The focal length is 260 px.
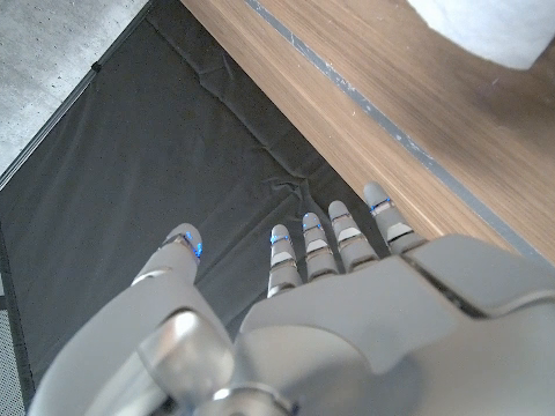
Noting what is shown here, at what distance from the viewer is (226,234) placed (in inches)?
21.20

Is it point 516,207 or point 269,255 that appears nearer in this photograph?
point 516,207

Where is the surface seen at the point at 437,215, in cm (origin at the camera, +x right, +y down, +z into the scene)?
(16.2, 0.7, 25.7)

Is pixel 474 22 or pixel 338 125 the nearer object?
pixel 474 22

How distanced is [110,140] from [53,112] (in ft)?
1.131

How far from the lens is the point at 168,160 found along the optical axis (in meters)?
0.650

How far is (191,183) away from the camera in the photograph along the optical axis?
60.5 centimetres

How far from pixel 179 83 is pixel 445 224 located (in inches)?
27.77

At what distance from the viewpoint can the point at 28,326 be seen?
0.665 metres

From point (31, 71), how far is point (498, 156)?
116.5 cm

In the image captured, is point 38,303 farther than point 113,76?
No

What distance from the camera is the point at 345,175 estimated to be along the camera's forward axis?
453mm

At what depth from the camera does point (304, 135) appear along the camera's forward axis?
52.3 centimetres

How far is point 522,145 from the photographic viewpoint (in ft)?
0.422

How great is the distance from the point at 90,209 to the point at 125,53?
46.9 centimetres

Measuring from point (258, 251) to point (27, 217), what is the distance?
30.25 inches

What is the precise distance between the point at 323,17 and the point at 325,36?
0.053ft

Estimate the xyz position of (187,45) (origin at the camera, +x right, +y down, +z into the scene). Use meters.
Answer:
(-0.251, -0.418, 0.738)

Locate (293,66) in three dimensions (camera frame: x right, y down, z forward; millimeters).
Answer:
(20, -165, 331)

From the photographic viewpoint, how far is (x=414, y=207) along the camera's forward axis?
0.292 metres

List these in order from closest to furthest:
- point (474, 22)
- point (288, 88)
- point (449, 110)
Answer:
point (474, 22), point (449, 110), point (288, 88)

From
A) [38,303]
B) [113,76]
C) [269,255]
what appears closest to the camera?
[269,255]

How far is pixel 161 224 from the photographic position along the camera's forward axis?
1.975ft
